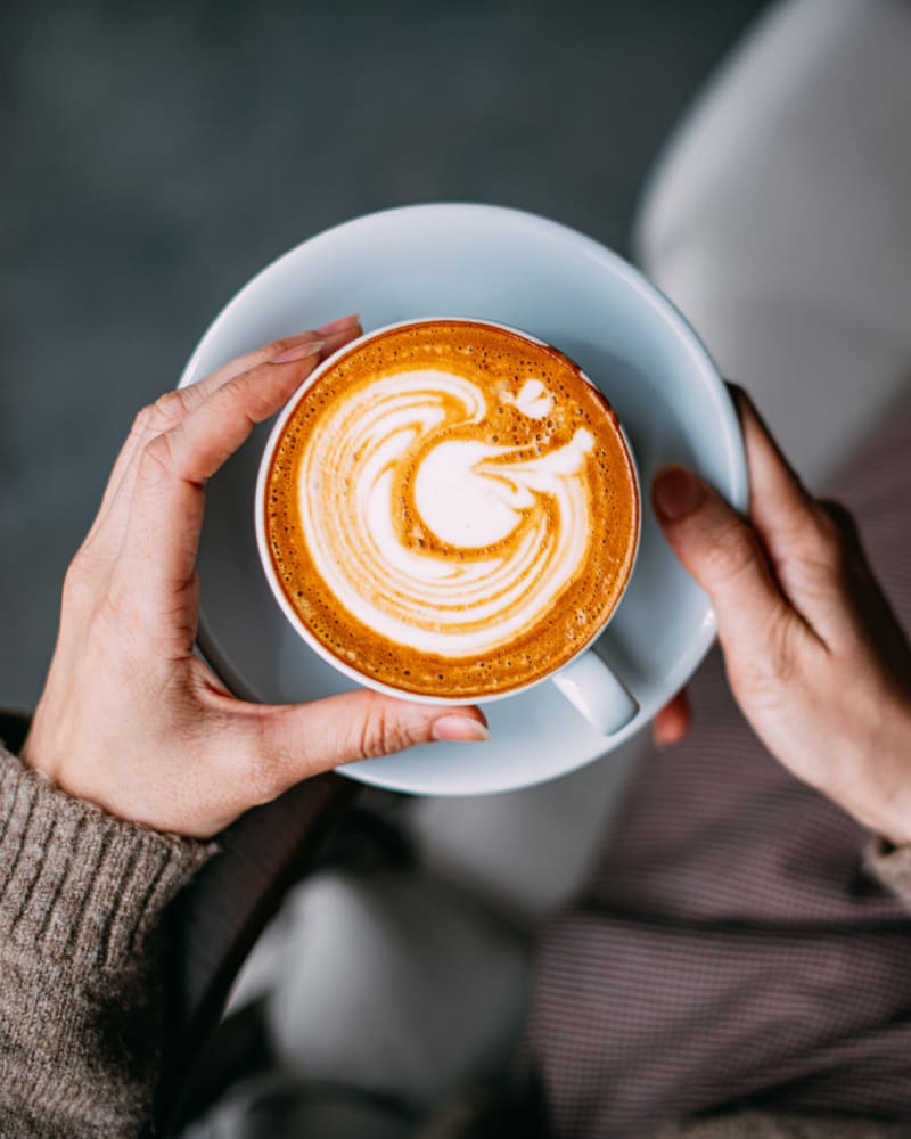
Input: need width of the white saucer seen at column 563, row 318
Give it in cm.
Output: roughly 15.7cm
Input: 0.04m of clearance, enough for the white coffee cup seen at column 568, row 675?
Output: no
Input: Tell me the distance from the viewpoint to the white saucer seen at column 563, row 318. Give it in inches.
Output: roughly 13.3in
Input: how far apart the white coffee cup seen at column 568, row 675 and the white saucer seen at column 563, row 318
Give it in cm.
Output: roughly 10.0cm
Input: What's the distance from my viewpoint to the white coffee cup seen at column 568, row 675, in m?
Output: roughly 0.306m
